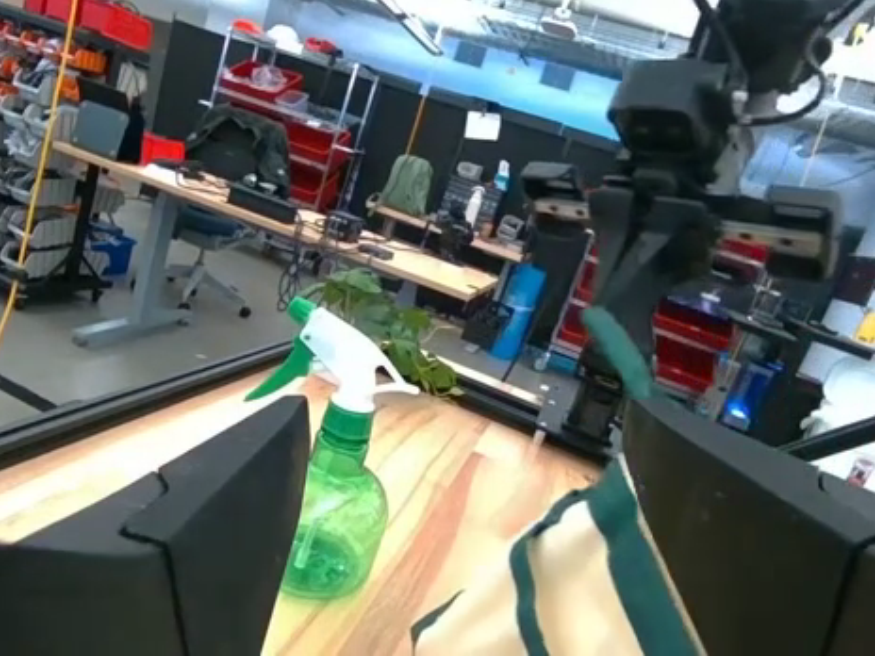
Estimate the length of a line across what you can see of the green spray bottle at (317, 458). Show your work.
Actual size ≈ 16.5 cm
Edge pixels: (286, 590), (349, 324)
Size in the image = sqrt((349 - 286)^2 + (590 - 324)^2) = 273 px
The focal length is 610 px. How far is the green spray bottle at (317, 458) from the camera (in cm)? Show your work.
Distance = focal length * actual size / size in the image = 610 * 16.5 / 273 = 36.9 cm
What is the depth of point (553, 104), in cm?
453.9
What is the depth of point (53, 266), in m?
2.88
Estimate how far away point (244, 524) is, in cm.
7.6
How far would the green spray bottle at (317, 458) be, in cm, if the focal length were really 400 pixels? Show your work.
Distance = focal length * actual size / size in the image = 400 * 16.5 / 273 = 24.2 cm
